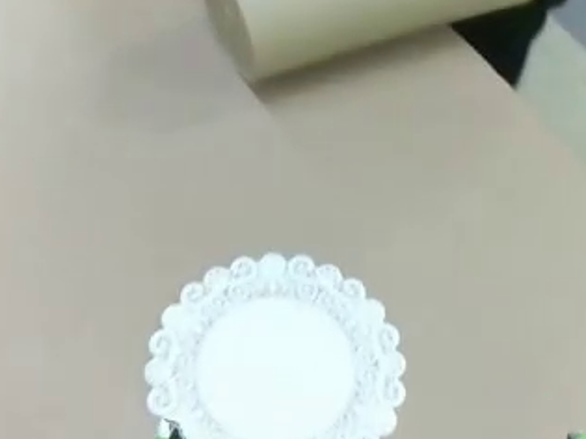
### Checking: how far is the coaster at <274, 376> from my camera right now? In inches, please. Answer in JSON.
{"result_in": 9.8}

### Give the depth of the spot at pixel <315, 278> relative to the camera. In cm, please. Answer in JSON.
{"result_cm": 27.1}

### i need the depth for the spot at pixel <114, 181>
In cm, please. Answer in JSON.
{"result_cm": 29.6}

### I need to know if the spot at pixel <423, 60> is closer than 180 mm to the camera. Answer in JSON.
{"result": false}

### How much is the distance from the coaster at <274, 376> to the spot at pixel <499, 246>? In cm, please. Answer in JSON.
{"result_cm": 11.1}

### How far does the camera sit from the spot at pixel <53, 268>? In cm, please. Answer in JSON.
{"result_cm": 27.3}

